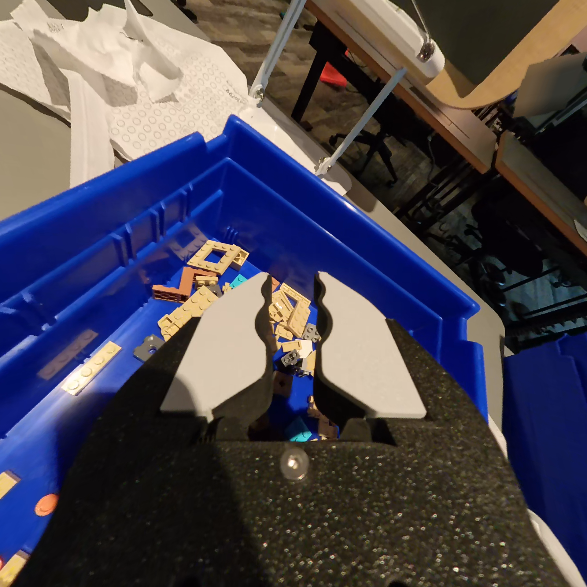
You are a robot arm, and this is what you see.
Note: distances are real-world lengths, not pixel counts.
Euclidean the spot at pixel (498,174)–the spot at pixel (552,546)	157.1cm
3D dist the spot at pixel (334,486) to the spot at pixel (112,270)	13.8cm
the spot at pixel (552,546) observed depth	14.8cm
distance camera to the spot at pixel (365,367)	7.5cm
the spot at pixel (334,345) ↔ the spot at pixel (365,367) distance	1.2cm
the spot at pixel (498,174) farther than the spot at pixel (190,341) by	114.4cm
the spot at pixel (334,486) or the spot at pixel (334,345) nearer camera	the spot at pixel (334,486)
